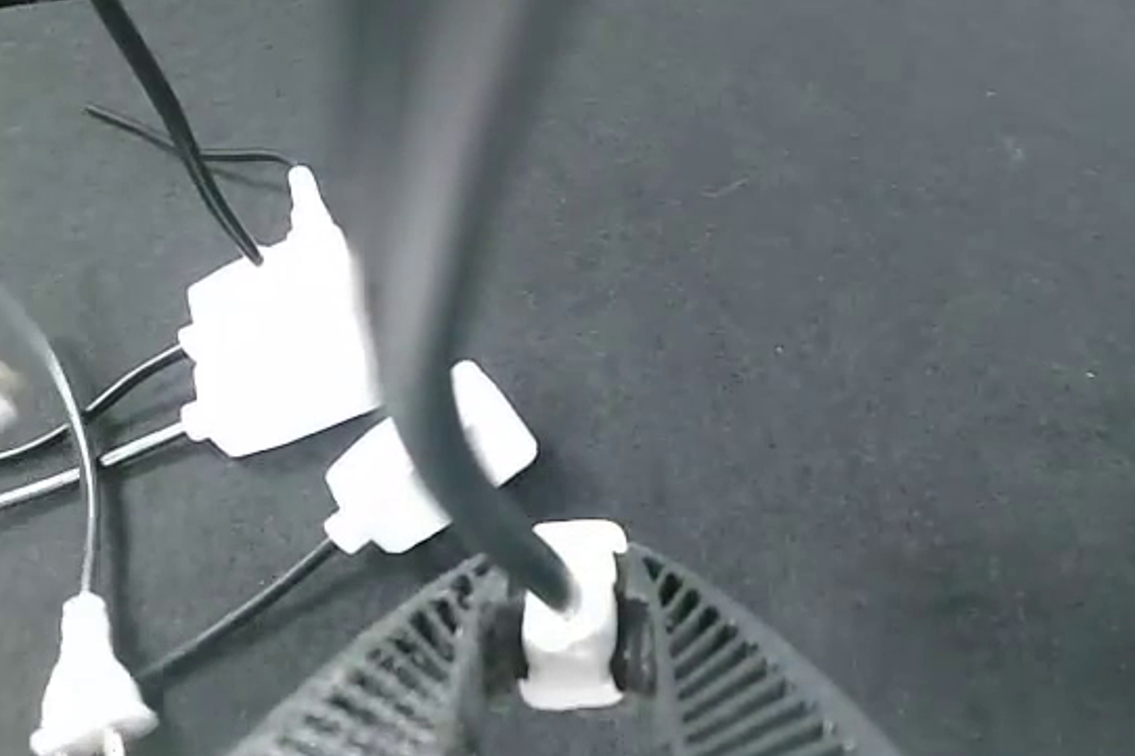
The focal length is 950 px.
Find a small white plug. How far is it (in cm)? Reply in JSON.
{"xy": [95, 708], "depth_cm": 21.9}
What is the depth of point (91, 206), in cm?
32.3
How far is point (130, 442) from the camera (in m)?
0.275
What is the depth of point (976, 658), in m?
0.213
